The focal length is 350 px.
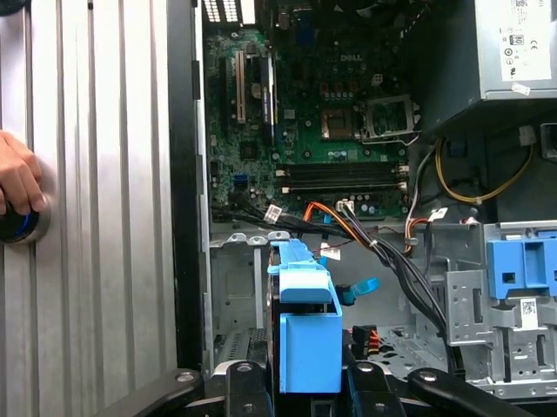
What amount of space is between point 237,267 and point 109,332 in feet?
0.593

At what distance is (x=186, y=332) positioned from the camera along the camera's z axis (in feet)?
0.854

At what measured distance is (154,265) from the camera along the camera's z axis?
1.427 ft

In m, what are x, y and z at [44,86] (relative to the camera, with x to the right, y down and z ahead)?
(-0.300, -0.163, 0.441)

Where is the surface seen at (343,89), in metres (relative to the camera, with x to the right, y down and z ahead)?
(0.083, -0.153, 0.428)

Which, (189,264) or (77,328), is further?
(77,328)

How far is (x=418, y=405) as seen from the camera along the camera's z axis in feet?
0.341

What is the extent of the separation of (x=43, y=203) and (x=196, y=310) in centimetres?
28.7

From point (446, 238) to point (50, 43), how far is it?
21.08 inches

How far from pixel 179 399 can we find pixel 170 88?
0.761 feet

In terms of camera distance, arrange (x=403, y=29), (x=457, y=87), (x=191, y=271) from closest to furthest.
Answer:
1. (x=191, y=271)
2. (x=457, y=87)
3. (x=403, y=29)

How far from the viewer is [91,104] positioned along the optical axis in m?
0.444

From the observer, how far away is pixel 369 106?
424mm

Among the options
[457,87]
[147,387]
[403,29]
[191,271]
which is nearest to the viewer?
[147,387]

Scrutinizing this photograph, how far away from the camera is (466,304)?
0.914 ft

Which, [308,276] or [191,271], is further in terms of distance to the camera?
[191,271]

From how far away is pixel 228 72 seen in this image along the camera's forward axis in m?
0.425

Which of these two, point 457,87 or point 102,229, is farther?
point 102,229

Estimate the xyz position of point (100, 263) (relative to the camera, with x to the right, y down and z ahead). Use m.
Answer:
(-0.222, 0.065, 0.433)

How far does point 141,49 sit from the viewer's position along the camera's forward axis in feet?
1.465

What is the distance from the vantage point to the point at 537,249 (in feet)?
0.912

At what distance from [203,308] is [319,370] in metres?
0.172

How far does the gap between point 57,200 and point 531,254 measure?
51.5 centimetres
